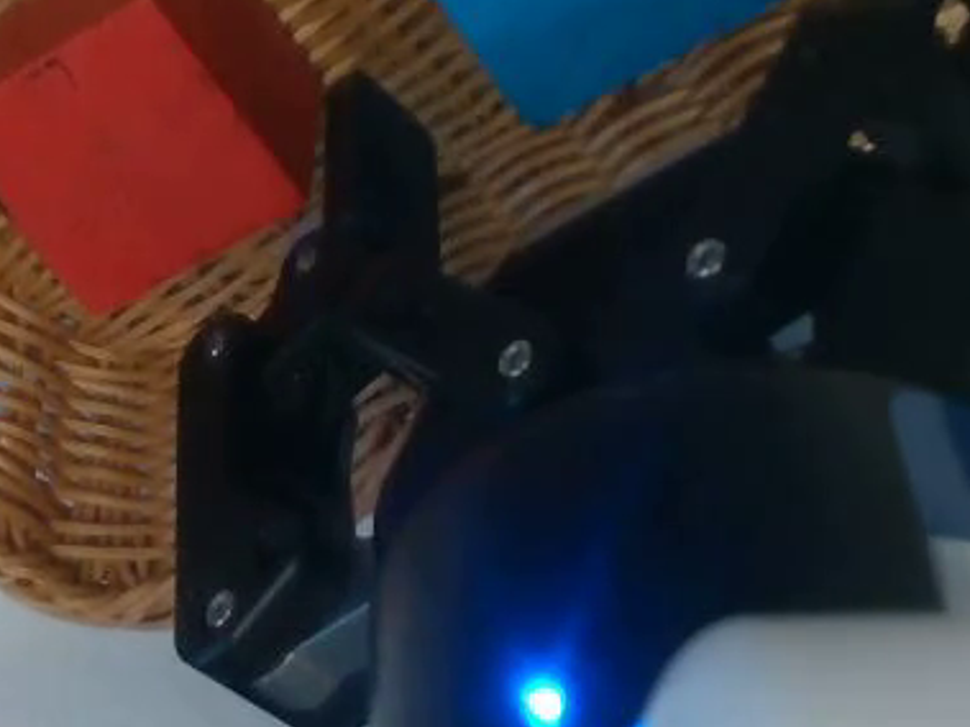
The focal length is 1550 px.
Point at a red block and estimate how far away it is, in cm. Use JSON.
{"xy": [136, 111], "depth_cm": 26.7}
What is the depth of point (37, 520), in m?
0.343
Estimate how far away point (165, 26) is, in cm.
26.0
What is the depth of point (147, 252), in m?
0.281
